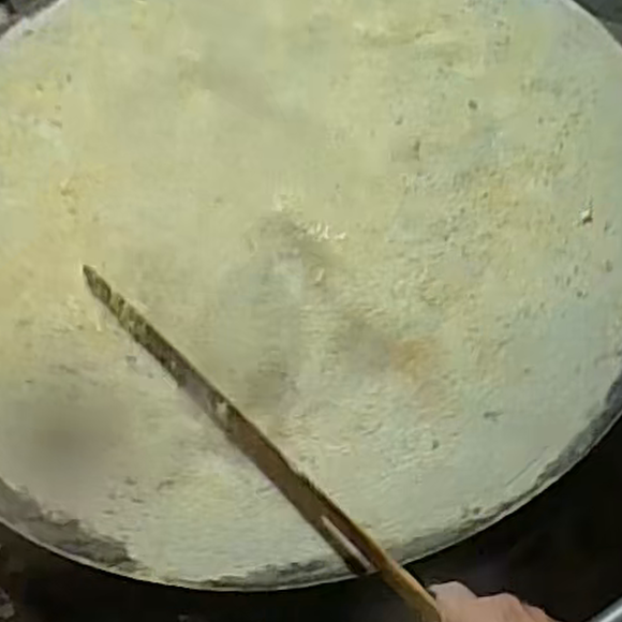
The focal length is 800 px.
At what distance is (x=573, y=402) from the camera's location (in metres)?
0.539

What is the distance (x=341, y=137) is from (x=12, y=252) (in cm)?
27.7

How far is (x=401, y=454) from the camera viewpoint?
1.776 ft

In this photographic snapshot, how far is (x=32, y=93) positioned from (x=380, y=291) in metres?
0.365

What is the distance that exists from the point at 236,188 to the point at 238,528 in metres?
0.282

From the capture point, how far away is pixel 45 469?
570 millimetres

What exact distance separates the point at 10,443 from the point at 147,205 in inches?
8.48

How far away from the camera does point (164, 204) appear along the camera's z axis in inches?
26.60

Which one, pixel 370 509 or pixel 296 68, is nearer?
pixel 370 509

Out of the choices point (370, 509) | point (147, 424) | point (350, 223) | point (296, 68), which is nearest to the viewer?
point (370, 509)

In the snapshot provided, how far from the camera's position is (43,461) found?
1.881 feet

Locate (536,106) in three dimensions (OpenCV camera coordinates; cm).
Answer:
(19.2, -16.8, 69.4)

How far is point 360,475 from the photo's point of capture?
0.534 metres

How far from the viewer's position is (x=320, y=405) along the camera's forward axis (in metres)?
0.568

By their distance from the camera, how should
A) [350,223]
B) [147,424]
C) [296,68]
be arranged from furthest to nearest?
[296,68] > [350,223] > [147,424]

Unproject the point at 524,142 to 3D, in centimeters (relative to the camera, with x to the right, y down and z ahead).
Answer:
(17.8, -13.5, 67.5)

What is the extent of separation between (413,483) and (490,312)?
0.475 ft

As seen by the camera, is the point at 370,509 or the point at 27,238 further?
the point at 27,238

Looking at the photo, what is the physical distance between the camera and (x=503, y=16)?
0.748 meters

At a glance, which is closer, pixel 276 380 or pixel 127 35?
pixel 276 380

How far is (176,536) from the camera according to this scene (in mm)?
532

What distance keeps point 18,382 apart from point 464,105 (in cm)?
41.7

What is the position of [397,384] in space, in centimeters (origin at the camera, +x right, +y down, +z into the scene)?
(6.3, 5.4, 56.9)
